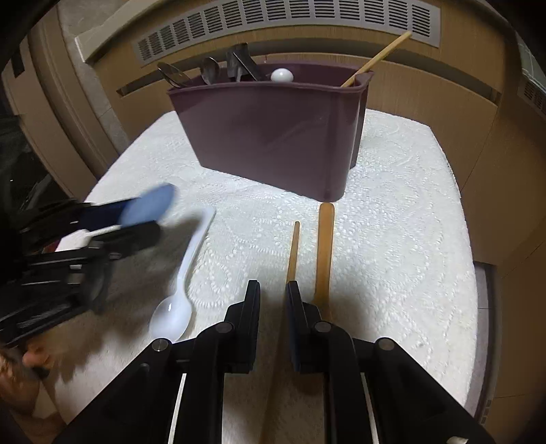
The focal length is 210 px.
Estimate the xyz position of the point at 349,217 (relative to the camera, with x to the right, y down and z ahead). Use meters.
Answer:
(0.066, -0.012, 0.170)

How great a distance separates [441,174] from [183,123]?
303 mm

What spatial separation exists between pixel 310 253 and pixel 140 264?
156 millimetres

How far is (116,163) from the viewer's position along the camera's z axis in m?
0.303

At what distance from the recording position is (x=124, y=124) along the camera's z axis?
0.464 m

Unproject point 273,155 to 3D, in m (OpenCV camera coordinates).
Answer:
(0.002, -0.063, 0.166)

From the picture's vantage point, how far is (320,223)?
16.6 centimetres

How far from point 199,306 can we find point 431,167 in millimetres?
287

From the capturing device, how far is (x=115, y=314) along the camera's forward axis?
5.66 inches

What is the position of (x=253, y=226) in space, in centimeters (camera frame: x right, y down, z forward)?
(-1.5, -0.4, 17.8)

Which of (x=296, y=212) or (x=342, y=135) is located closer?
(x=342, y=135)

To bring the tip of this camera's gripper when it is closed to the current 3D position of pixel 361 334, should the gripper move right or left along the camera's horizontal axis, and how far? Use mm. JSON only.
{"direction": "right", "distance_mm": 58}

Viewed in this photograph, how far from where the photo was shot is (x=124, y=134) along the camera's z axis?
0.492 metres

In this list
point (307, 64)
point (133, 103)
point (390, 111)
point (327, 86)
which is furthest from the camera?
point (133, 103)

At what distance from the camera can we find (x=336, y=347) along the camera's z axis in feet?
0.214

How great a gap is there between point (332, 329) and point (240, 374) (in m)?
0.079

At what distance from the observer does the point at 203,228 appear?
0.602ft

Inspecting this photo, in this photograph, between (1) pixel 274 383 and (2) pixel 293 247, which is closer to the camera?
(1) pixel 274 383

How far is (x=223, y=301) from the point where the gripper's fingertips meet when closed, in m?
0.042

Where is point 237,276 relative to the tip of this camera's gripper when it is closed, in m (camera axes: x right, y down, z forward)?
(-0.027, -0.003, 0.025)

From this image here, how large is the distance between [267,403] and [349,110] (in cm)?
19.0

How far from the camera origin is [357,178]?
7.66 inches

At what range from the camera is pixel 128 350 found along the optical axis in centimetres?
12.5

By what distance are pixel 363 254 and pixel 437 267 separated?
69 millimetres

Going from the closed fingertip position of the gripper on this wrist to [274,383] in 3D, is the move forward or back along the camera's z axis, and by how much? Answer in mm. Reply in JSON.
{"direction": "back", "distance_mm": 22}

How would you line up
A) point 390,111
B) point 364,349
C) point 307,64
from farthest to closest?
point 390,111 > point 307,64 > point 364,349

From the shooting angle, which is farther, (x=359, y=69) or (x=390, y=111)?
(x=390, y=111)
